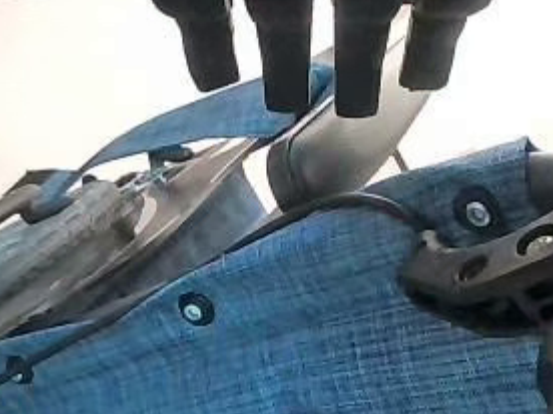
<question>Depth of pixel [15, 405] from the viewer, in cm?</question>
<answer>23.7 centimetres, roughly.</answer>
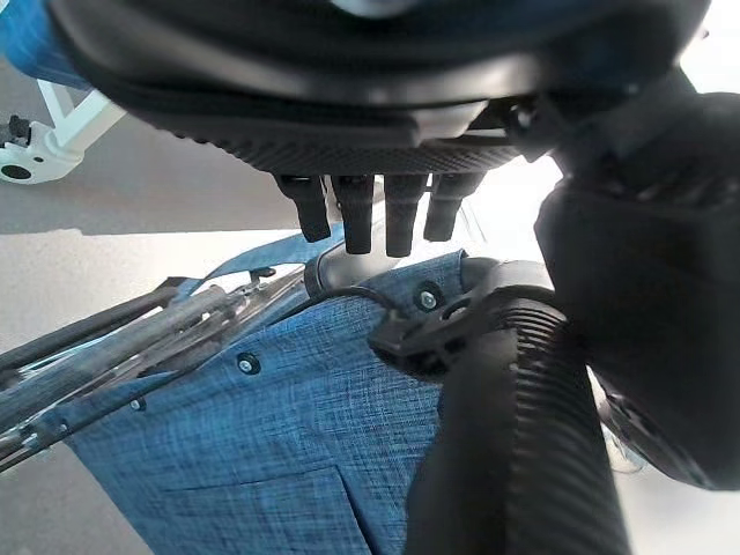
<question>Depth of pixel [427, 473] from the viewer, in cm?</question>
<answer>5.4 centimetres, roughly.</answer>
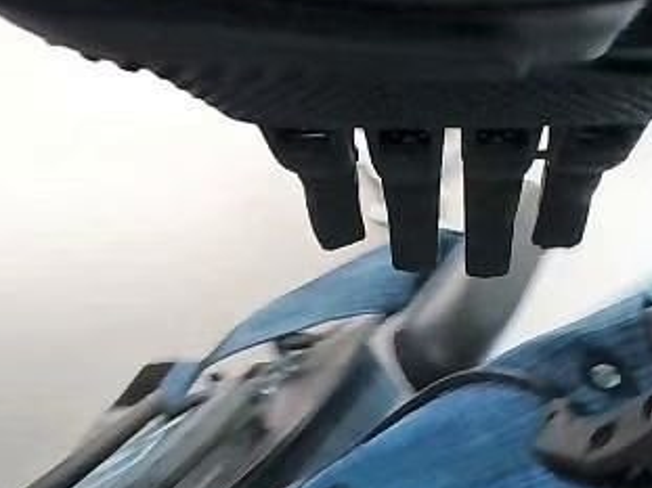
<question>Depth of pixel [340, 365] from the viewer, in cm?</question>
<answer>21.6 centimetres, roughly.</answer>
